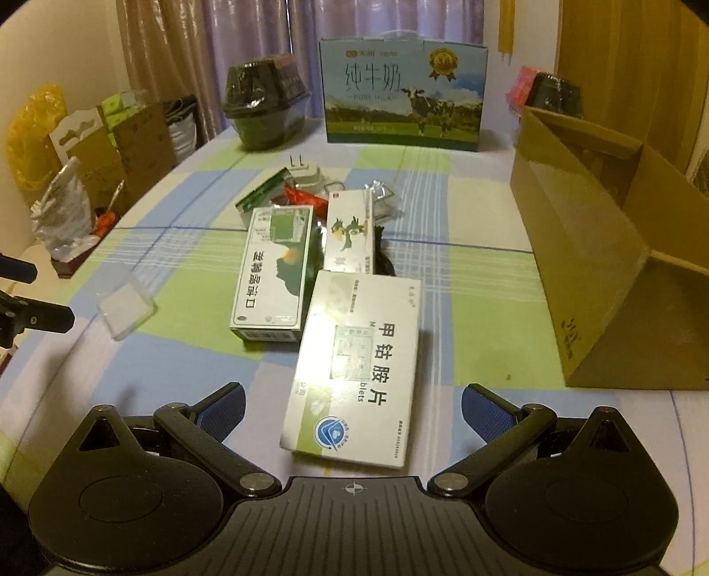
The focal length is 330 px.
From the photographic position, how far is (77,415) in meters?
0.202

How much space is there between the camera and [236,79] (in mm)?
440

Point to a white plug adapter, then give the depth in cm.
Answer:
(304, 171), 41.4 cm

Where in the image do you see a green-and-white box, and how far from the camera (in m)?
(275,275), 0.249 m

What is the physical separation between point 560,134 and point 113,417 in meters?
0.516

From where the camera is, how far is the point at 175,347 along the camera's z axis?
0.843ft

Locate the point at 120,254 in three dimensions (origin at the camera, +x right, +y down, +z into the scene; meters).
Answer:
(-0.314, -0.070, 0.365)

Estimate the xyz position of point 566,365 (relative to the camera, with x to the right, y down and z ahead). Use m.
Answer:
(0.165, 0.046, 0.216)

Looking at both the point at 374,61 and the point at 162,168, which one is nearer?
the point at 374,61

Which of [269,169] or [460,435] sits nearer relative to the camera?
[460,435]

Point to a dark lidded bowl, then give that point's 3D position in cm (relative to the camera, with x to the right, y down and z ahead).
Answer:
[264, 109], at (-15.1, -33.5, 47.8)

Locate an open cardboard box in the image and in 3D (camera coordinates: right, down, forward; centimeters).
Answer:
(590, 248), at (16.8, -4.1, 19.0)

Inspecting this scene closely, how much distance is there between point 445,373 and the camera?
9.15 inches

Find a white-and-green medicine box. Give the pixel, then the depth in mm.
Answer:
(355, 368), 193 mm

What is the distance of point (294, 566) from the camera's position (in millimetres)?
37

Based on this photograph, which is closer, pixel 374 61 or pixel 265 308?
pixel 265 308

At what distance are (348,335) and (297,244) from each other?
9.7 cm

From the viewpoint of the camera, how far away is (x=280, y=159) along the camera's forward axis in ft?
1.695

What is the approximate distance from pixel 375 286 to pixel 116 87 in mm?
2093

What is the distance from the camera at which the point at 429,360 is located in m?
0.241

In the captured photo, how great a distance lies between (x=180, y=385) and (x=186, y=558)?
0.744 ft

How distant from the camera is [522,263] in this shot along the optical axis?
0.315 metres

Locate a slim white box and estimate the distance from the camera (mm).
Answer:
[350, 233], 265 mm
